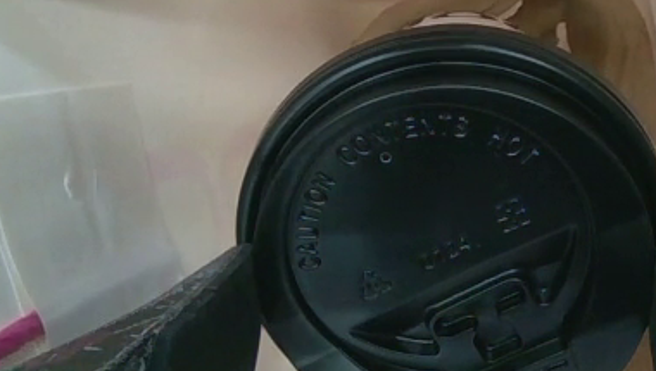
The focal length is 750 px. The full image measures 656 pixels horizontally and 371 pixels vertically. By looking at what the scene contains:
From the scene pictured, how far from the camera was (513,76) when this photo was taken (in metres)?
0.131

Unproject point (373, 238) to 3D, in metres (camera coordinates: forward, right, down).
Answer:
(0.142, 0.009, 0.010)

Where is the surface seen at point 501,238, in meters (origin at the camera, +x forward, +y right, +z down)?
(0.138, 0.033, 0.010)

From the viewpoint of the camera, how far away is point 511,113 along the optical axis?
0.427ft

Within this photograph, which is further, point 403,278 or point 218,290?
point 403,278

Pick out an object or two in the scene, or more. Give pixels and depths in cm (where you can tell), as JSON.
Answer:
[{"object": "brown ring", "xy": [603, 19]}, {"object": "takeout coffee", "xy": [435, 183], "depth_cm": 13.7}]

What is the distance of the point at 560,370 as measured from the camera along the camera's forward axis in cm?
14.2

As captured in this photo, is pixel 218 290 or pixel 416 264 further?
pixel 416 264

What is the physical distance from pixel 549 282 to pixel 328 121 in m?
0.052

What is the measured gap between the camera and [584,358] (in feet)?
0.463

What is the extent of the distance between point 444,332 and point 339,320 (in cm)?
2.1

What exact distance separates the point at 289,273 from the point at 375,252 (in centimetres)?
1.7

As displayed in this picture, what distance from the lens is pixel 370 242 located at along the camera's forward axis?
143mm

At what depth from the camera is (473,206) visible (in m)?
0.137

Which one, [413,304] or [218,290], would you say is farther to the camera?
[413,304]

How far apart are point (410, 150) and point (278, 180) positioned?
0.025 metres

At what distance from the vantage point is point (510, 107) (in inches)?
5.11

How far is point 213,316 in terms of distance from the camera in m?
0.118
